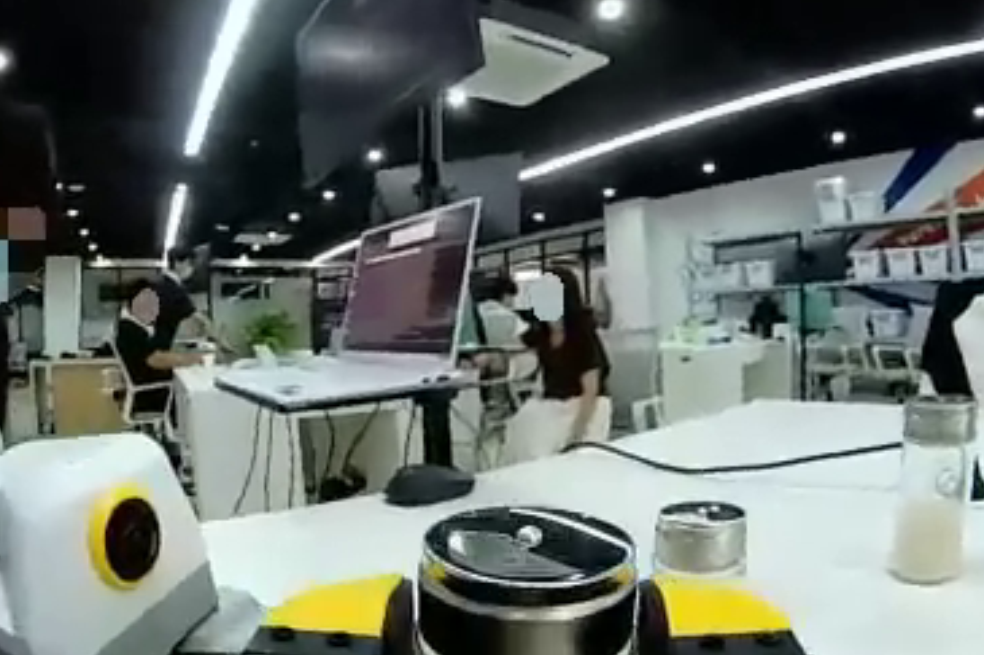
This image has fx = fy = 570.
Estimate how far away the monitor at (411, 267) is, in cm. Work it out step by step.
Actual span ≈ 21.8 cm
Edges: (396, 352), (421, 214)
Span in pixels = sqrt((421 - 396)^2 + (352 - 214)^2) = 140 px
Depth = focal length * actual span / span in pixels = 570 * 21.8 / 140 = 88.8 cm
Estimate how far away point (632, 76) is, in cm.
391.6
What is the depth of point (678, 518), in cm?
24.6
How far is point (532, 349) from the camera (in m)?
2.525
